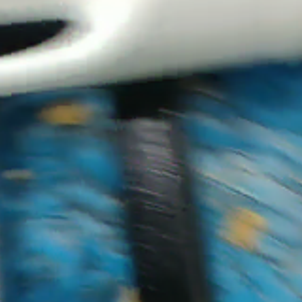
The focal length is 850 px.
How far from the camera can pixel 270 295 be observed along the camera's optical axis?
495 mm

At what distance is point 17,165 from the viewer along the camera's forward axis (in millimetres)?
519

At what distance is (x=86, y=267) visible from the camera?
0.504 meters

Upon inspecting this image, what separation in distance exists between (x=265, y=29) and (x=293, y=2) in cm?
2.0

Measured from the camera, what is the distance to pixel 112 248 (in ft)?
1.659

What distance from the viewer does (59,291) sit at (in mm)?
501

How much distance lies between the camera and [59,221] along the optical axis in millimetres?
510

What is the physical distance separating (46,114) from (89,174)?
4.7cm

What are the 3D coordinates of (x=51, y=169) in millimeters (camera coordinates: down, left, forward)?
(11, 60, 518)

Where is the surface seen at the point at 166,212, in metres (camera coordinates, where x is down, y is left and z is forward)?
(0.036, -0.009, 0.494)

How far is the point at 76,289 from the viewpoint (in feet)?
1.643

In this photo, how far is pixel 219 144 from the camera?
515 millimetres

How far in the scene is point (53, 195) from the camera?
514 millimetres

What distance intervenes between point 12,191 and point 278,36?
0.183 m

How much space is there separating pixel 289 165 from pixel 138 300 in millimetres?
121

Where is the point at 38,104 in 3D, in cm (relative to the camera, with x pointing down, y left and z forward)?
(-2.8, 6.9, 52.7)

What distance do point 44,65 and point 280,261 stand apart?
0.586 ft
